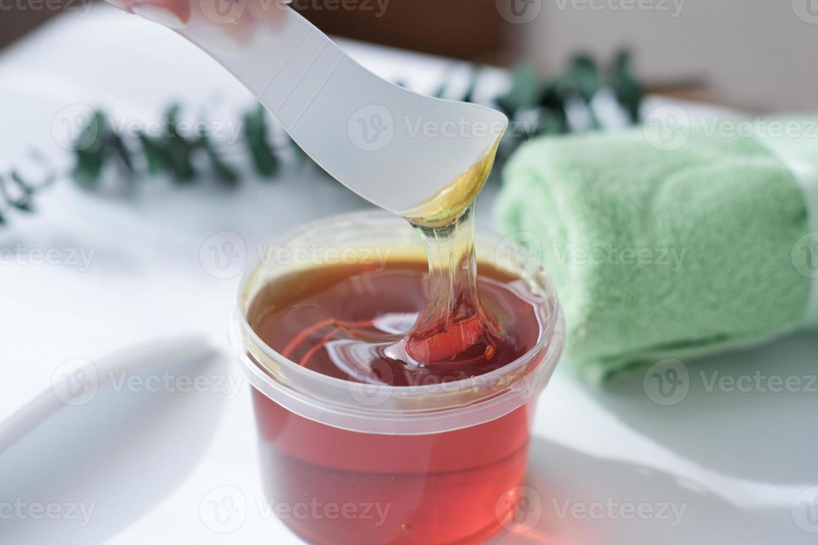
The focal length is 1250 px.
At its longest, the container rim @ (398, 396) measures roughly 0.094 metres.
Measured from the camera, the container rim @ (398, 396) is 0.369 metres away.
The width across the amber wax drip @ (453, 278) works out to 0.015 metres.
